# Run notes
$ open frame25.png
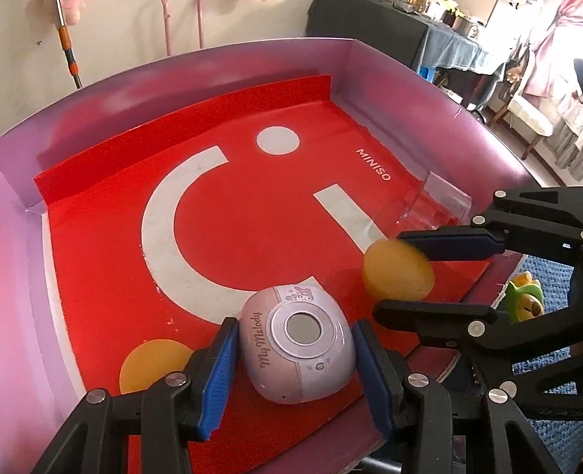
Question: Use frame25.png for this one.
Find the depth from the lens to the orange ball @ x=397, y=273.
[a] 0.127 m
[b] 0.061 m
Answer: a

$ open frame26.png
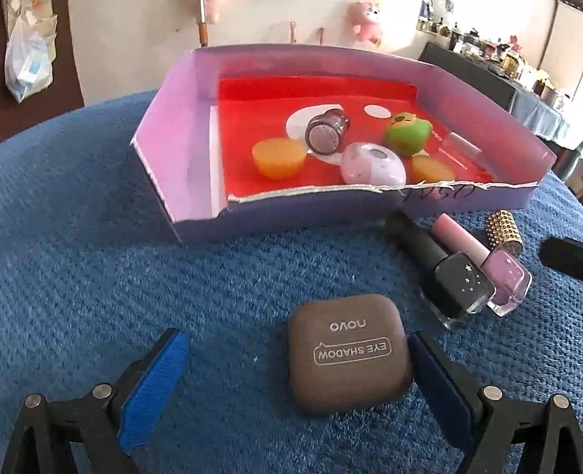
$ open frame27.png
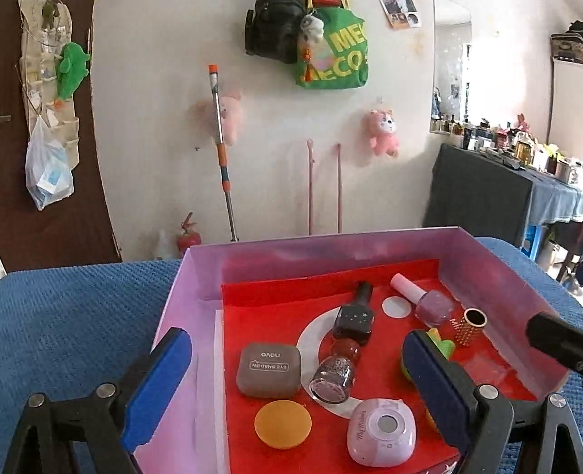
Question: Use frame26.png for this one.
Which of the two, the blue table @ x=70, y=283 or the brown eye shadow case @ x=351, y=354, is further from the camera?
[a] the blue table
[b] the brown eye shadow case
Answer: a

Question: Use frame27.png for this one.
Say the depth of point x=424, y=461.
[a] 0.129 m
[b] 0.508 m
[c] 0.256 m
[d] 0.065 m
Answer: a

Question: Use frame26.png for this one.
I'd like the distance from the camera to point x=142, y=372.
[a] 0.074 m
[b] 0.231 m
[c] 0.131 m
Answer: a

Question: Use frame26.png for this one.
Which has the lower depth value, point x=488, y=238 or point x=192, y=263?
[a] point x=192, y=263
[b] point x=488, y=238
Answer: a

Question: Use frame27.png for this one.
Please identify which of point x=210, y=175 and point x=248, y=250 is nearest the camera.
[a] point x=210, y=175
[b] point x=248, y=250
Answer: b

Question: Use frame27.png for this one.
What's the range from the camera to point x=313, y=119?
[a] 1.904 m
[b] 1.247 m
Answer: b

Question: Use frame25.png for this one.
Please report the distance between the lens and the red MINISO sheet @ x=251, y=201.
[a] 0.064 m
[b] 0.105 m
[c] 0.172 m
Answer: c

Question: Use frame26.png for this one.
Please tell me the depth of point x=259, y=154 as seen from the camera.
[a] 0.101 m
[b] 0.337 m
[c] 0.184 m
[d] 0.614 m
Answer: c

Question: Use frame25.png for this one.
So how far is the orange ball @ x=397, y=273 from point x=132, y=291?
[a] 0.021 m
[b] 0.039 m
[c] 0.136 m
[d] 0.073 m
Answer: c

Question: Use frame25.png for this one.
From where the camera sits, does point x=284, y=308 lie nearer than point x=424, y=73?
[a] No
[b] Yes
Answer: b

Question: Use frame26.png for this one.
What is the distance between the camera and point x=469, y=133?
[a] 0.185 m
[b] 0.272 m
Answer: b

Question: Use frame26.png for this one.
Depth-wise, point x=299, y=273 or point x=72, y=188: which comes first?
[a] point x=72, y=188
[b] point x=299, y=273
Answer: b

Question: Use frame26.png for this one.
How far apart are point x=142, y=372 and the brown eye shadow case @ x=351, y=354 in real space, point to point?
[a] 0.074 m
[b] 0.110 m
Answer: a

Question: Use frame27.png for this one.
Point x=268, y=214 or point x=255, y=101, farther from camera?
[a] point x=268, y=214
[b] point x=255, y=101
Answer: a

